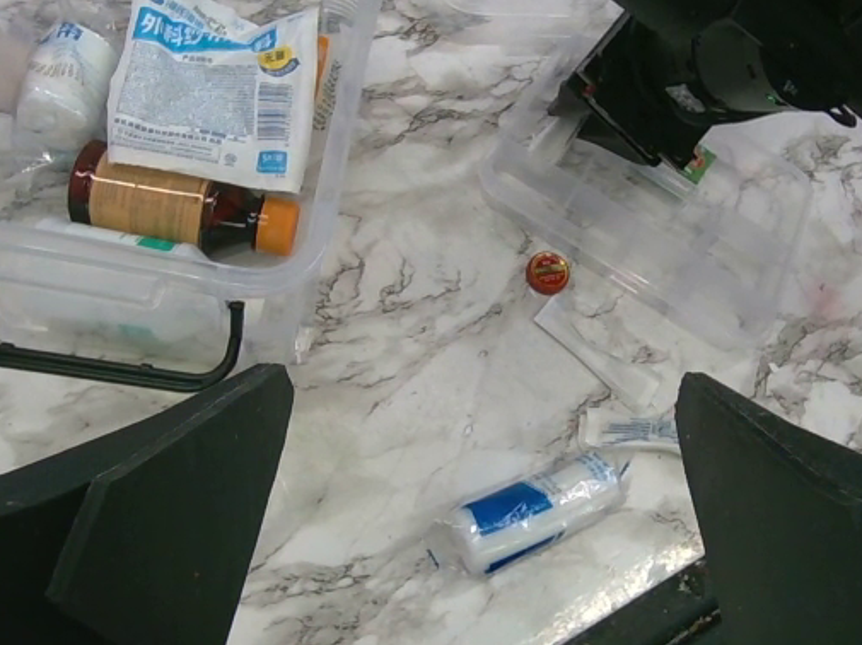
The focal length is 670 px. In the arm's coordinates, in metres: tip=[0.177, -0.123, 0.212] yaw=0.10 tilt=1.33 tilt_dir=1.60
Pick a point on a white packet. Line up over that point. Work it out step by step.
White packet: at (210, 91)
Where the gripper would land: (374, 517)
Gap right in the picture ≈ -0.100 m
Gap up in the picture ≈ 0.184 m
Picture right, in the arm's axes = (cos(yaw), sin(yaw)) = (cos(0.10), sin(0.10)) = (0.995, 0.100)
Picture up, in the arm's axes = (-sin(yaw), cos(yaw)) = (-0.100, 0.995)
Move = gap right × picture right + gap up × picture up = -0.100 × (0.995, 0.100) + 0.184 × (-0.100, 0.995) = (-0.118, 0.173) m
Goal = tip + move = (0.177, -0.123) + (-0.118, 0.173) = (0.059, 0.050) m
Distance to move = √((-0.118)² + 0.173²) = 0.209 m
Lined up before the move (within 0.02 m)? 0.209 ≥ 0.02, so no
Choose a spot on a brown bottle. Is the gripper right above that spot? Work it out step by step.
Brown bottle: at (176, 207)
Where the gripper would land: (374, 517)
Gap right in the picture ≈ -0.107 m
Gap up in the picture ≈ 0.128 m
Picture right, in the arm's axes = (cos(yaw), sin(yaw)) = (cos(0.10), sin(0.10)) = (0.995, 0.100)
Picture up, in the arm's axes = (-sin(yaw), cos(yaw)) = (-0.100, 0.995)
Move = gap right × picture right + gap up × picture up = -0.107 × (0.995, 0.100) + 0.128 × (-0.100, 0.995) = (-0.119, 0.117) m
Goal = tip + move = (0.177, -0.123) + (-0.119, 0.117) = (0.058, -0.006) m
Distance to move = √((-0.119)² + 0.117²) = 0.167 m
Lined up (within 0.02 m)? 0.167 ≥ 0.02, so no
